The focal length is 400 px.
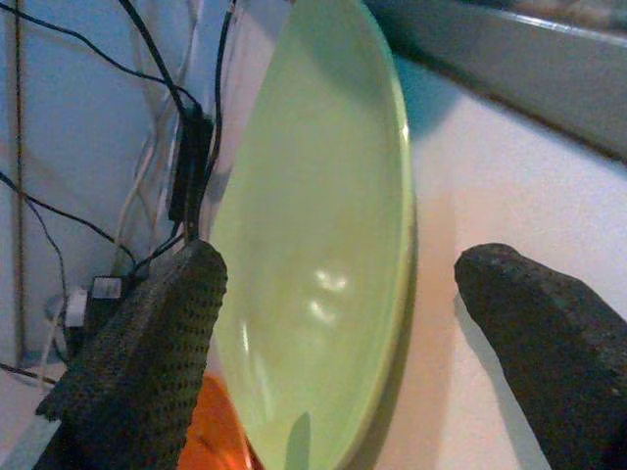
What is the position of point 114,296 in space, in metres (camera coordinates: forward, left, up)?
(0.527, 0.276, -0.081)

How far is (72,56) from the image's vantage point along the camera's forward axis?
402 mm

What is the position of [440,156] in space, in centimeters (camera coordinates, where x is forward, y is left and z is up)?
(13.0, -4.1, 2.7)

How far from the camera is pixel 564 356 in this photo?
66 millimetres

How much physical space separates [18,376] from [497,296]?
758mm

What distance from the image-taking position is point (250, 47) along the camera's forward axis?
1.173 ft

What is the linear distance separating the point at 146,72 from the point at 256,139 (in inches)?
9.79

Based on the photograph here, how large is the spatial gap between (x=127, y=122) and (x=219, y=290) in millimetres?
443

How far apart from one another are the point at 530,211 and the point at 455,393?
0.184 ft

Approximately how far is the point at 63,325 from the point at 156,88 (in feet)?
1.19

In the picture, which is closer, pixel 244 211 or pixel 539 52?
pixel 539 52

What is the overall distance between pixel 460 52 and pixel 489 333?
90mm

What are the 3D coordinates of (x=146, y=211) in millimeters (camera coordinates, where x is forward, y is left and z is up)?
(539, 236, 35)

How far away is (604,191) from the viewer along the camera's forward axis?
0.285 ft

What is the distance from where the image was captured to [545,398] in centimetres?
7.2

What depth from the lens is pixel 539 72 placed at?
0.10 m

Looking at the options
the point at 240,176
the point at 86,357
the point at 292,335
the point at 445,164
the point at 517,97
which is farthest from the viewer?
the point at 240,176

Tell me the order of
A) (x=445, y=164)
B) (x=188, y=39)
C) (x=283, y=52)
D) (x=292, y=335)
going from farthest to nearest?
(x=188, y=39) → (x=283, y=52) → (x=292, y=335) → (x=445, y=164)

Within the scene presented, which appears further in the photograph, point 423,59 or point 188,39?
point 188,39

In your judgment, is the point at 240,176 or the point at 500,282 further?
the point at 240,176

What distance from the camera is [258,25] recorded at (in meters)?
0.35

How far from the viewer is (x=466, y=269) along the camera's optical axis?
9.7 centimetres

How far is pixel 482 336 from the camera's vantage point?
0.358 feet
